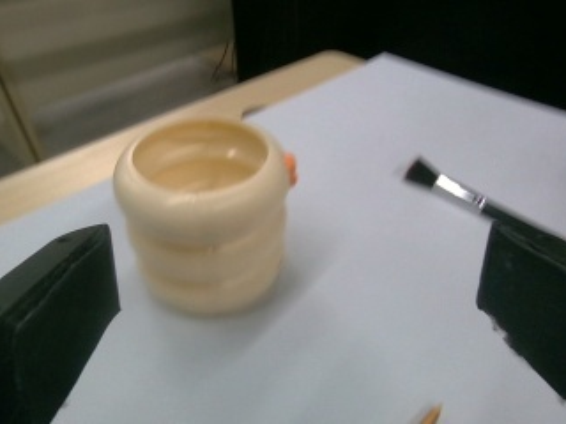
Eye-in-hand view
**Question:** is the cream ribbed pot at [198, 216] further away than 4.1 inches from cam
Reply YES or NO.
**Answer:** YES

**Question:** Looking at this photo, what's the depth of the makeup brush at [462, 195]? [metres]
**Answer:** I'd estimate 0.353 metres.

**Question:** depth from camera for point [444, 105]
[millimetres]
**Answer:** 488 millimetres.

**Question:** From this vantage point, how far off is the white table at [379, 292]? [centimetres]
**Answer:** Estimated at 27.4 centimetres.

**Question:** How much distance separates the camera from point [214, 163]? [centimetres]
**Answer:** Estimated at 26.0 centimetres.

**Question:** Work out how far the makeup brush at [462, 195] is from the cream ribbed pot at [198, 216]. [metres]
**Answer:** My estimate is 0.260 metres.

